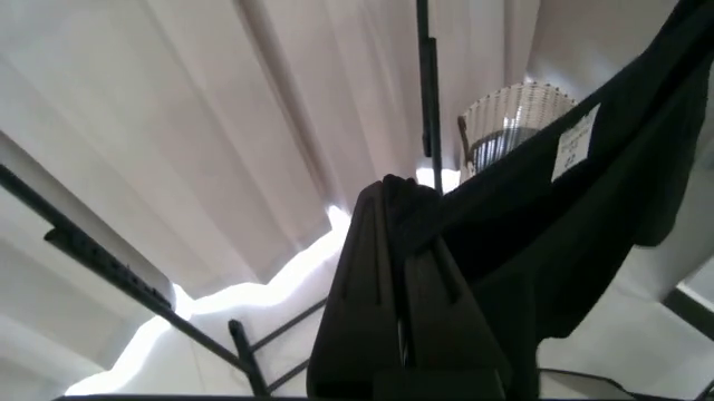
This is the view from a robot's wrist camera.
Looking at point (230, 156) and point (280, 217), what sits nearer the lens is point (230, 156).
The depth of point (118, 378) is 113 cm.
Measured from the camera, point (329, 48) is 97 cm away.
